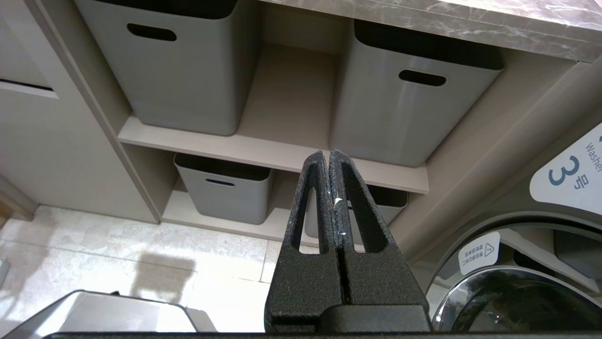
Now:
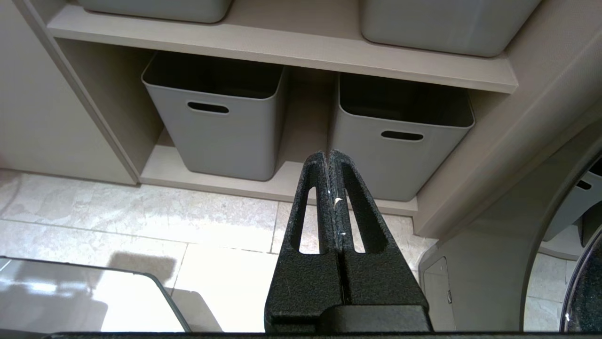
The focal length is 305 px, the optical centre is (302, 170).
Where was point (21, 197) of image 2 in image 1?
[68, 230]
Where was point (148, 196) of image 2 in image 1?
[166, 232]
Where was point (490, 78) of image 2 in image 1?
[410, 184]
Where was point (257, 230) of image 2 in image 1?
[250, 263]
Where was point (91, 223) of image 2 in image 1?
[122, 253]
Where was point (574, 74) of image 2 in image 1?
[450, 198]
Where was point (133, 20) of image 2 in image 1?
[174, 132]
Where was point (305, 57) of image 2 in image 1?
[289, 166]
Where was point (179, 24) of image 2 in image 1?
[205, 135]
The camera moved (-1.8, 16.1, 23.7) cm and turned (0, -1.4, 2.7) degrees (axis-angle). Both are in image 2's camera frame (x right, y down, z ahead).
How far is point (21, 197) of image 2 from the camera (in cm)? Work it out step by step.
Same point in image 1: (68, 230)
Lens distortion: small
Without the rotation = (68, 230) rotated by (0, 1.4, -2.7) degrees = (83, 240)
Parallax in x = 83 - 21 = 62 px
Pixels from centre = 83 - 302 = -219 px
Depth = (focal length * move right - pixels from centre * move ahead) / parallax = (305 * (-1.8) - (-219) * 23.7) / 62 = (-549 - (-5190.3)) / 62 = 4641.3 / 62 = 74.9 cm
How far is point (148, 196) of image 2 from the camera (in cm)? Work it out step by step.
Same point in image 1: (166, 232)
Lens distortion: small
Without the rotation = (166, 232) rotated by (0, 1.4, -2.7) degrees = (178, 237)
Parallax in y = 237 - 196 = 41 px
Pixels from centre = 237 - 170 = 67 px
Depth = (focal length * move down - pixels from centre * move ahead) / parallax = (305 * 16.1 - 67 * 23.7) / 41 = (4910.5 - 1587.9) / 41 = 3322.6 / 41 = 81.0 cm
